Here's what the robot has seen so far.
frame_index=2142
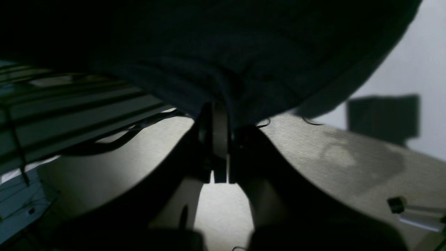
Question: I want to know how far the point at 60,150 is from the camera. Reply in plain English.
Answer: 8.7 inches or so.

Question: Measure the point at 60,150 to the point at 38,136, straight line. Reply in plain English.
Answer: Estimated: 1.1 inches.

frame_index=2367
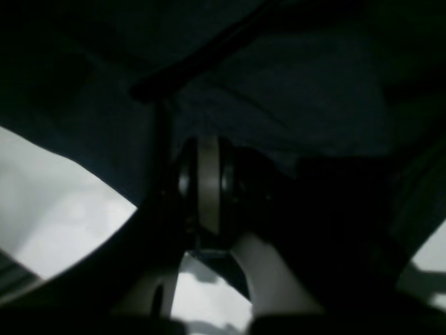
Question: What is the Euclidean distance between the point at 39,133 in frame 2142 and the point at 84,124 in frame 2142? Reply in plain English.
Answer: Around 1.7 inches, point to point.

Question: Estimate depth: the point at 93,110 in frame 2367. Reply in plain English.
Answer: 7.7 inches.

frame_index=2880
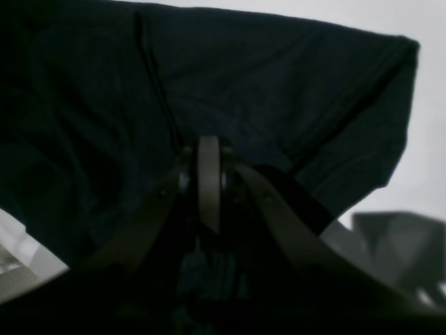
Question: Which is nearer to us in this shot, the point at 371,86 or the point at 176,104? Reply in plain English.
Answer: The point at 371,86 is nearer the lens.

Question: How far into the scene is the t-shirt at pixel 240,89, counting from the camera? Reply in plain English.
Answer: Its depth is about 7.2 inches.

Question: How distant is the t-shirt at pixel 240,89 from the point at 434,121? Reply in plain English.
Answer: It comes to 4.7 inches.

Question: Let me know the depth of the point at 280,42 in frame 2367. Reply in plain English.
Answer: 6.7 inches, roughly.

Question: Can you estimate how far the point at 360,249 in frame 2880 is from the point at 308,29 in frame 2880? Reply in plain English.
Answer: Somewhere around 5.8 inches.

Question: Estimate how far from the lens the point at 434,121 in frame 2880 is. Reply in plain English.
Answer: Roughly 6.6 inches.

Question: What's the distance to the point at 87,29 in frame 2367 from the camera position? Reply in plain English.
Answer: The depth is 7.7 inches.

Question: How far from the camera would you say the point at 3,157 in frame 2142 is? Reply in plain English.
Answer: Somewhere near 7.2 inches.

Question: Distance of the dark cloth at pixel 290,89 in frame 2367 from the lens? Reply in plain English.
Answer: Roughly 6.6 inches from the viewpoint.

